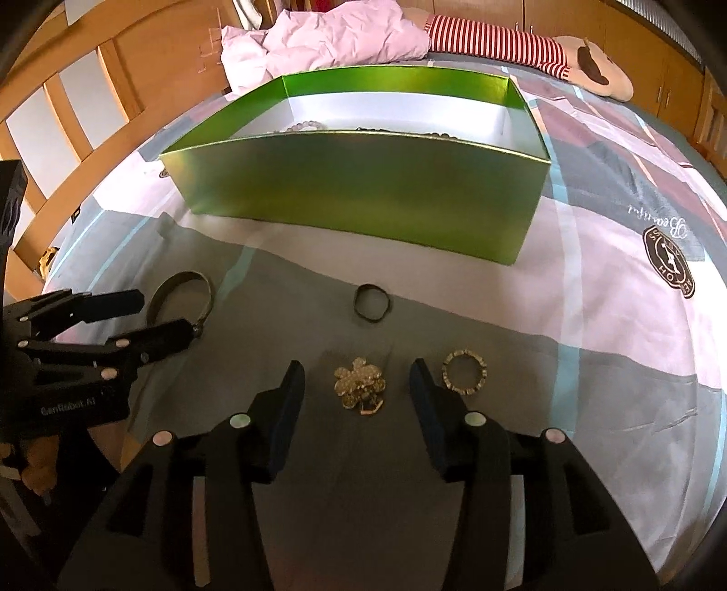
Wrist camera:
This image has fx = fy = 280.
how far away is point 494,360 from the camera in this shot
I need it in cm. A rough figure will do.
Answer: 12 centimetres
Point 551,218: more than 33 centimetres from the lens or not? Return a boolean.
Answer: false
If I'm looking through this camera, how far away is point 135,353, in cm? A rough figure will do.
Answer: 10 centimetres
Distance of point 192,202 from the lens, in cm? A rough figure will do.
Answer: 21 centimetres
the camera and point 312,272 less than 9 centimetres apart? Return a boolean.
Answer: false
